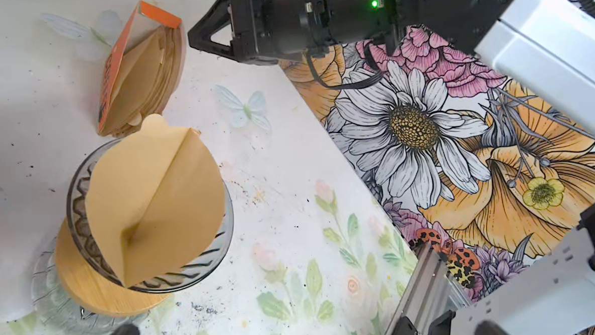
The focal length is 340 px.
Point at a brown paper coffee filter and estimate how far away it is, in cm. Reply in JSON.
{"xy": [155, 196], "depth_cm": 27.4}
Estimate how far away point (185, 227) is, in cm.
25.3
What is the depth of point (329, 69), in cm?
76.6
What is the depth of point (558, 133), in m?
0.578
